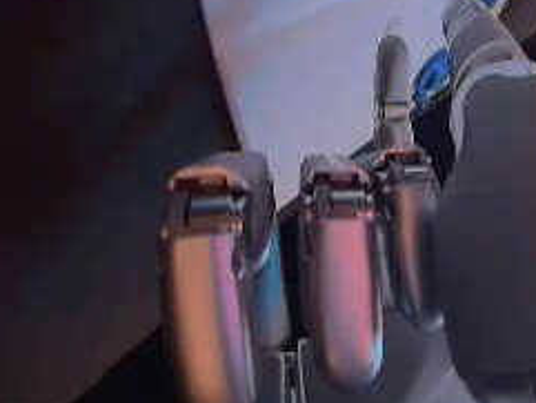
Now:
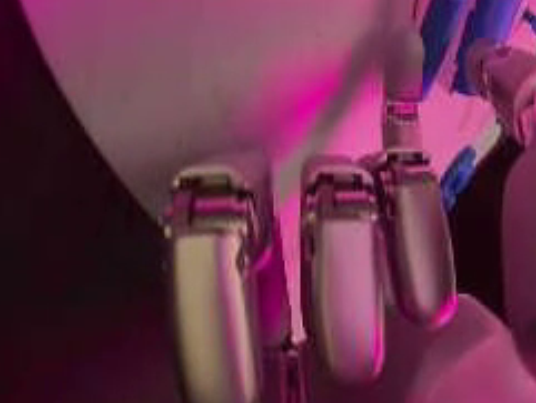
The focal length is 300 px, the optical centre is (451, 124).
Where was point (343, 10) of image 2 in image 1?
out of view
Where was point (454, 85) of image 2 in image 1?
out of view
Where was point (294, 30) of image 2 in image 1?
out of view
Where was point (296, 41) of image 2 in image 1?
out of view
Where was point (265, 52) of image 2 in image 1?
out of view
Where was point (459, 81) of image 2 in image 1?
out of view
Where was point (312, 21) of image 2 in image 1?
out of view
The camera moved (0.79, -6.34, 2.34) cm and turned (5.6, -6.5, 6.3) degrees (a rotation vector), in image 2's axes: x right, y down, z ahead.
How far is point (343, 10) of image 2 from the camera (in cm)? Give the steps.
Same point in image 1: out of view, so can't triangulate
Estimated depth ~ 10.5 cm
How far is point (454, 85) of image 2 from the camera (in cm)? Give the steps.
Same point in image 1: out of view, so can't triangulate
Estimated depth ~ 16.7 cm
